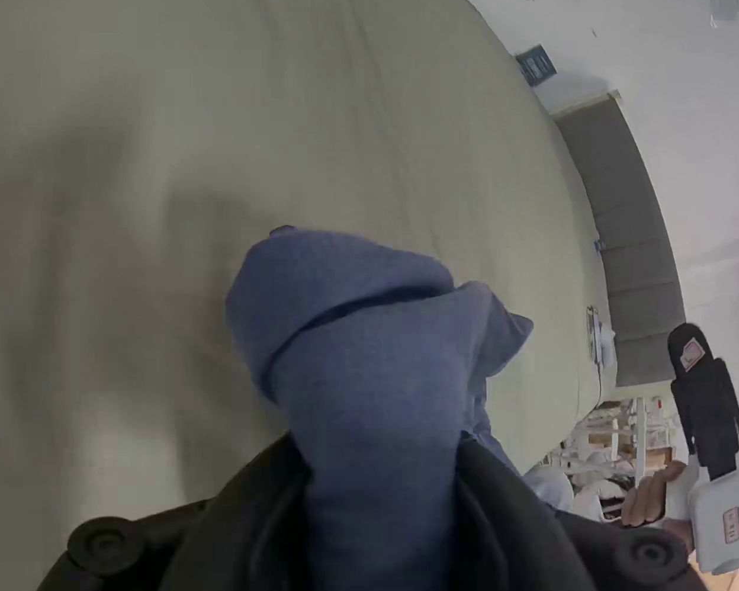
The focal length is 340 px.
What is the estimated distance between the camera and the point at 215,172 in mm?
135

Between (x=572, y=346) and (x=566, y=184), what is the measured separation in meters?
0.56

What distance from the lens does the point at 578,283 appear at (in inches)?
27.93

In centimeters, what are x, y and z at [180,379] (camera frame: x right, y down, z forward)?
(-7.2, 3.2, 11.3)

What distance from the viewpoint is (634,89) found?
1.00 metres

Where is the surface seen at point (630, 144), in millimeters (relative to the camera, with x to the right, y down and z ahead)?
(1017, -578, 954)

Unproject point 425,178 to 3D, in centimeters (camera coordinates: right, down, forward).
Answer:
(4.6, -9.7, 26.6)

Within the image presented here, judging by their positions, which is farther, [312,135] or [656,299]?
[656,299]

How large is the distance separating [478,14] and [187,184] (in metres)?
1.05

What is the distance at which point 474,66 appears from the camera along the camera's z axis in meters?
0.47

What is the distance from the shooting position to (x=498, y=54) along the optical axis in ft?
2.28

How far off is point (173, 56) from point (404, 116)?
0.636 ft

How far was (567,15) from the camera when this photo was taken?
739mm

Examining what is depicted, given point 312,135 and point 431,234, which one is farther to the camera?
point 431,234

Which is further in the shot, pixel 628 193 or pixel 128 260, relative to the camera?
pixel 628 193

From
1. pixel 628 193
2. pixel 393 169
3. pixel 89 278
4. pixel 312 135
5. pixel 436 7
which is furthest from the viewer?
pixel 628 193

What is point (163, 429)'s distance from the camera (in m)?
0.10

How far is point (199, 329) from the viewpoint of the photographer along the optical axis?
12.2 cm

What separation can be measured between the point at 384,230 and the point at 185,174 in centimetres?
12.7

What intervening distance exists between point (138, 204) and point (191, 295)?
0.04 metres

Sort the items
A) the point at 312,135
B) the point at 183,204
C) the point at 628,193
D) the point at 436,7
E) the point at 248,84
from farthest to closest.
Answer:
the point at 628,193 → the point at 436,7 → the point at 312,135 → the point at 248,84 → the point at 183,204

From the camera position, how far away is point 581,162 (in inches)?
42.91

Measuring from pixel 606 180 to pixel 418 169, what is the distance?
119.0 centimetres
